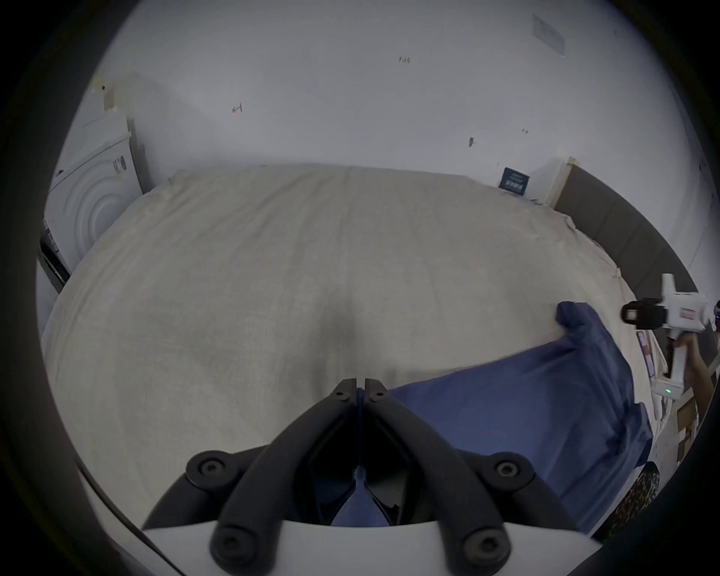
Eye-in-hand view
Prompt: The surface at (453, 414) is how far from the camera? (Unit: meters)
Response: 0.176

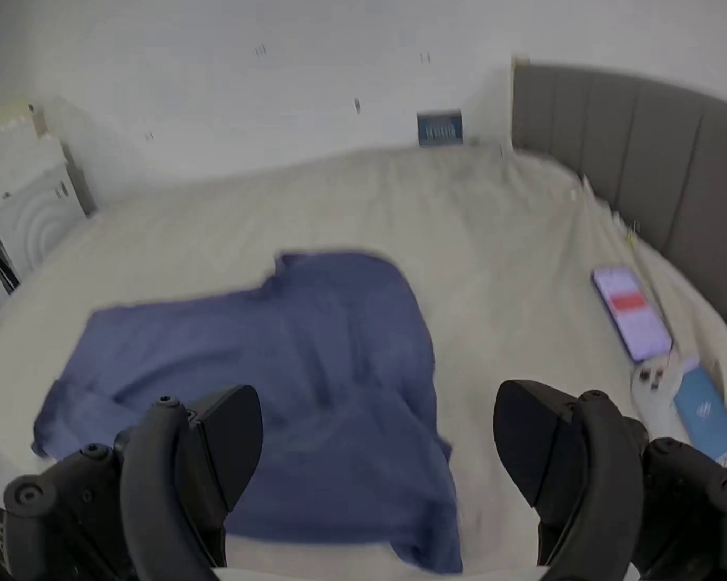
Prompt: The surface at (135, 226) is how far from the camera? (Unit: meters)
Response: 0.822

